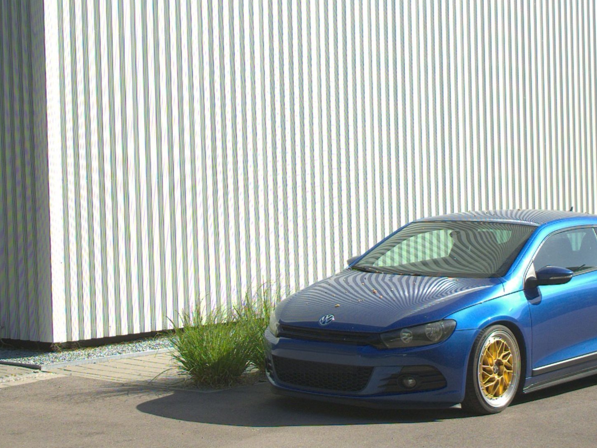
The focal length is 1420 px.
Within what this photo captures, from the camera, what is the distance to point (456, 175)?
17.3 m

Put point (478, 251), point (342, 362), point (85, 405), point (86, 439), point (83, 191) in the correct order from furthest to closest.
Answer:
point (83, 191) → point (478, 251) → point (85, 405) → point (342, 362) → point (86, 439)

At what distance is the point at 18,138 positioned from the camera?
43.7ft

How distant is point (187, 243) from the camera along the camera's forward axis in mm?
14150

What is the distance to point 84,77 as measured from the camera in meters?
13.2

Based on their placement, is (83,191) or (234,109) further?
(234,109)

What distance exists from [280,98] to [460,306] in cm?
586

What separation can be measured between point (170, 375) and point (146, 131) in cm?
277

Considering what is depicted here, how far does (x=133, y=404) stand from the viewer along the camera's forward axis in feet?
34.6

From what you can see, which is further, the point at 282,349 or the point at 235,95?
the point at 235,95

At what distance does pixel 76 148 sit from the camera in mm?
13090

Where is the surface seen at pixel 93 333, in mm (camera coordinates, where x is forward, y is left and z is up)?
(13265, 1925, -1022)

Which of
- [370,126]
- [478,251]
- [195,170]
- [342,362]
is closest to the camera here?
[342,362]

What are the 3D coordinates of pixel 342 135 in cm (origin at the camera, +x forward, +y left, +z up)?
(1583, -49, 98)

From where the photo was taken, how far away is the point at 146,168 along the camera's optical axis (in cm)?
1375

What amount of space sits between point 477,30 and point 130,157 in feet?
19.3

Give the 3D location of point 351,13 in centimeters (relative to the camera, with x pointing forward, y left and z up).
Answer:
(1593, -60, 234)

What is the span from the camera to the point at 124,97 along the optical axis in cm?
1355

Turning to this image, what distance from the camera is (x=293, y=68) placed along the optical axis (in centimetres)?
1529

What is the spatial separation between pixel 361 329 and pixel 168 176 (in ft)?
15.7

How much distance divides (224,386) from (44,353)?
2.79 meters

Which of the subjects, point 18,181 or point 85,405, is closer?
point 85,405

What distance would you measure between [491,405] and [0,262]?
5805 millimetres
